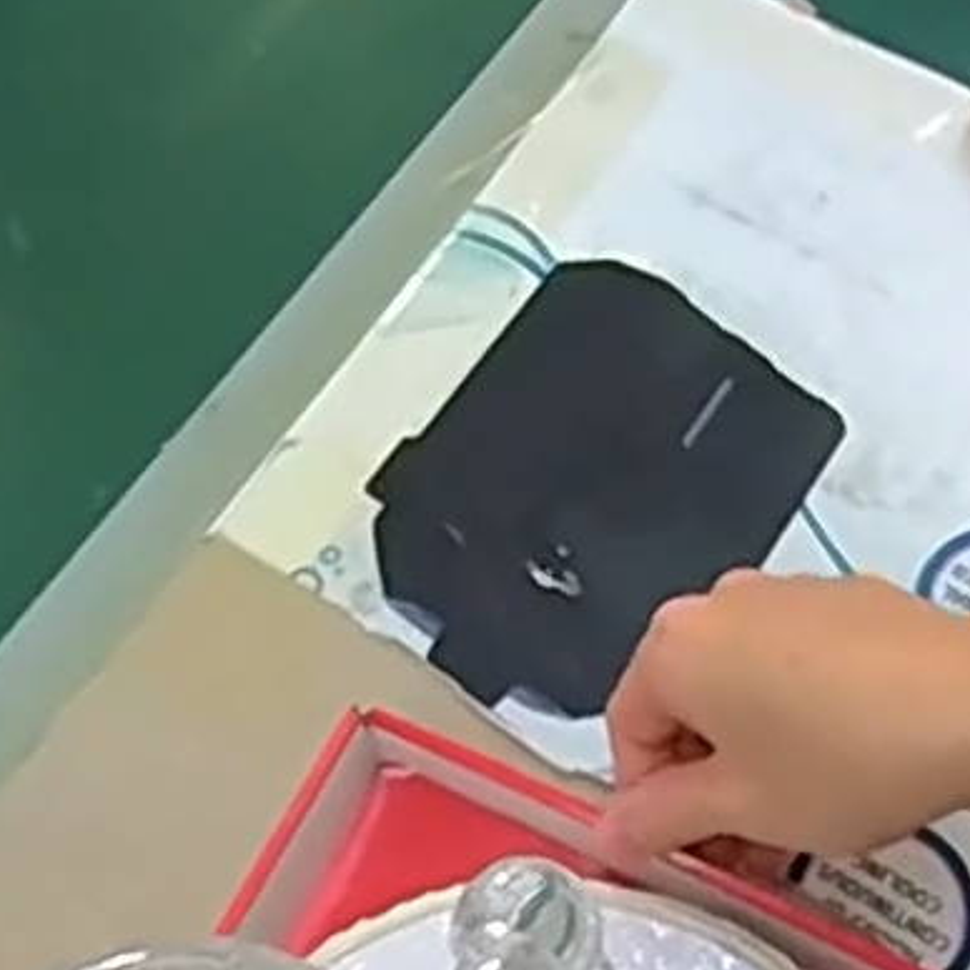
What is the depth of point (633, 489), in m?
0.56
